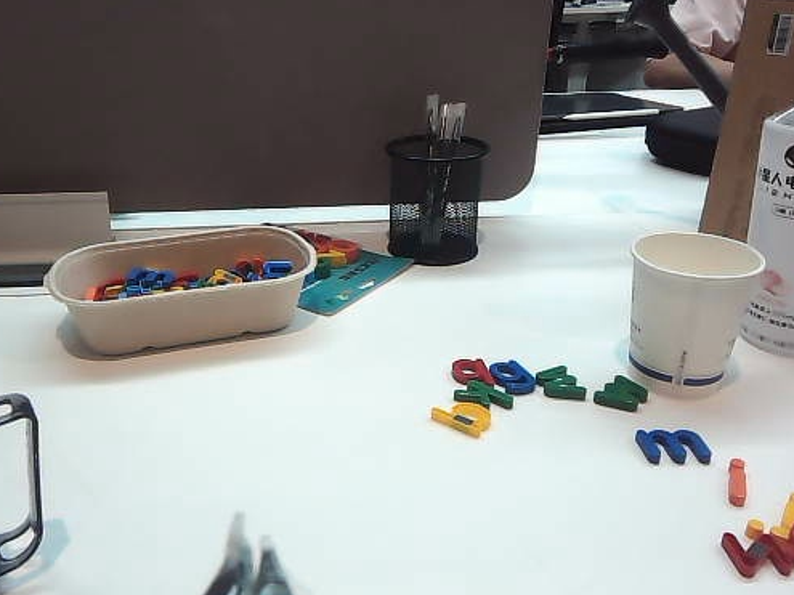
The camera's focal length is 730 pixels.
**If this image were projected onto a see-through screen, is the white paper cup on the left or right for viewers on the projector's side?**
right

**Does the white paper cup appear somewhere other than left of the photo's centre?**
yes

